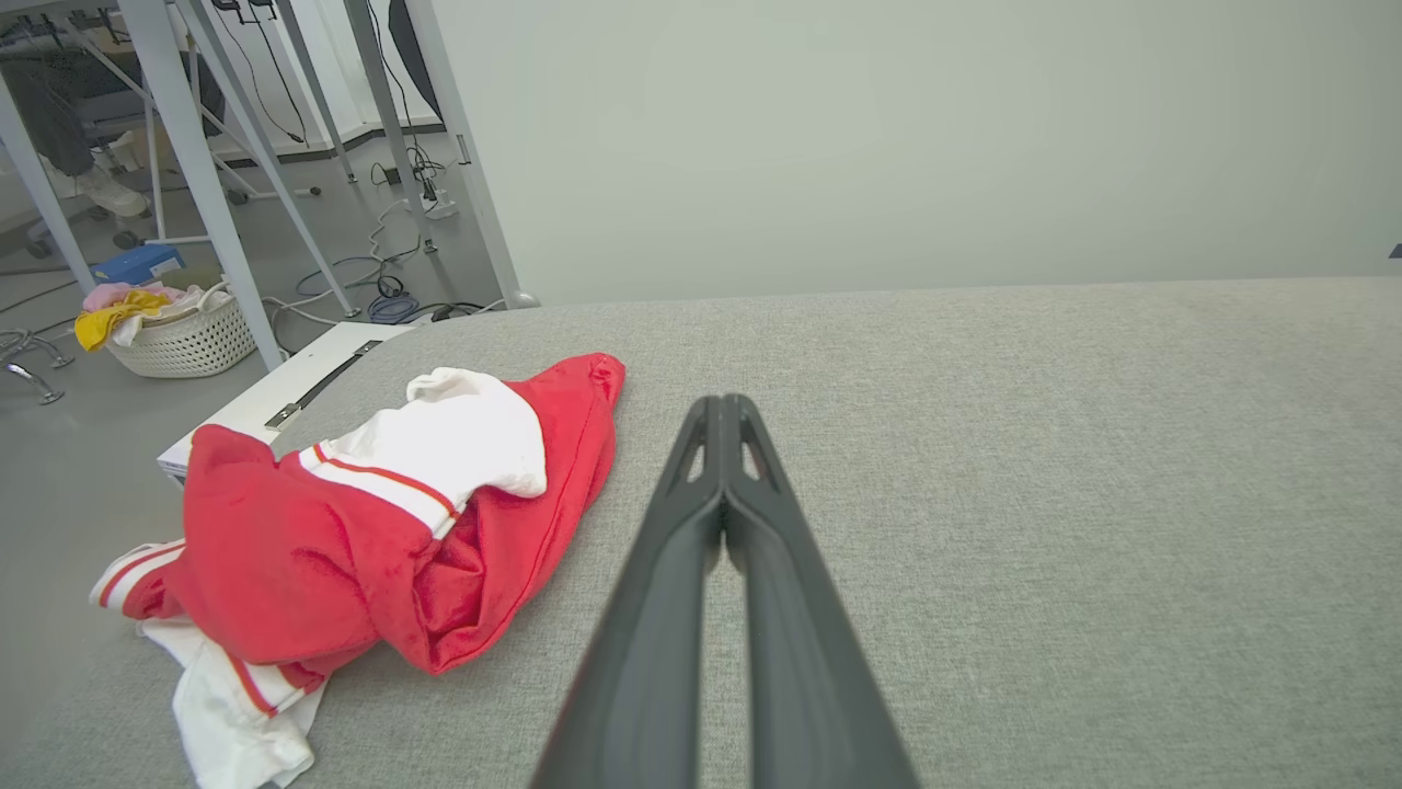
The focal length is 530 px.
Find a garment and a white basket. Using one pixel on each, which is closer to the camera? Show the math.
Garment: at (387, 538), depth ≈ 20.0 cm
White basket: at (187, 346), depth ≈ 105.0 cm
Comparison: 20.0 < 105.0
Closer to the camera: garment
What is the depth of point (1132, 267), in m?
0.65
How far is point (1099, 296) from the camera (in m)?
0.42
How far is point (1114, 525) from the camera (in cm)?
24.3
